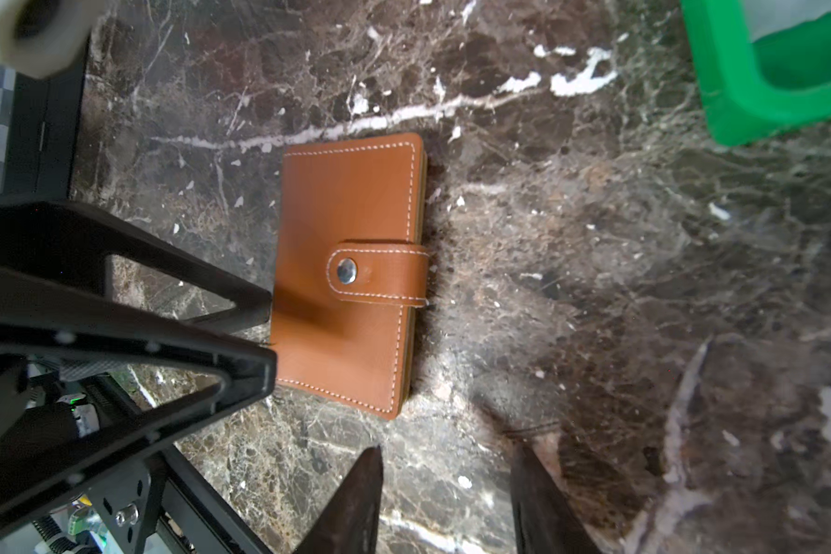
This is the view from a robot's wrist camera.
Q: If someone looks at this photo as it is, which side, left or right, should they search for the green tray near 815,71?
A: right
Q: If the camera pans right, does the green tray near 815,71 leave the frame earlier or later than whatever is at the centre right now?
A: later
